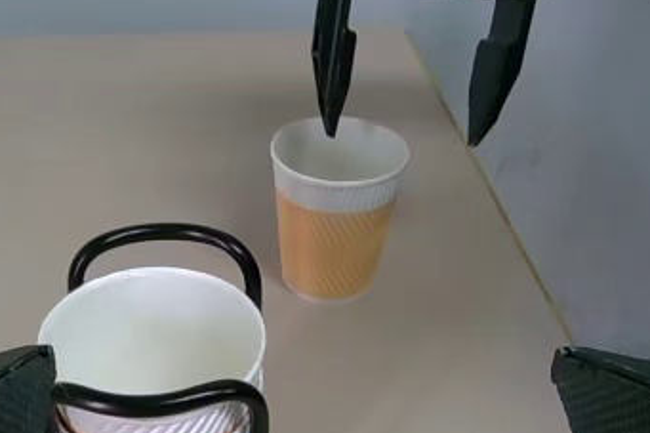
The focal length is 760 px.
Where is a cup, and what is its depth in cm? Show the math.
Location: (325, 214)
Edges: (277, 209), (391, 209)
Span in pixels = 391 - 277 = 114 px
True span ≈ 5.8 cm
Depth = focal length * true span / span in pixels = 760 * 5.8 / 114 = 38.7 cm
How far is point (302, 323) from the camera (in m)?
0.402
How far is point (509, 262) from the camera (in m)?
0.439
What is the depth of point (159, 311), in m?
0.263
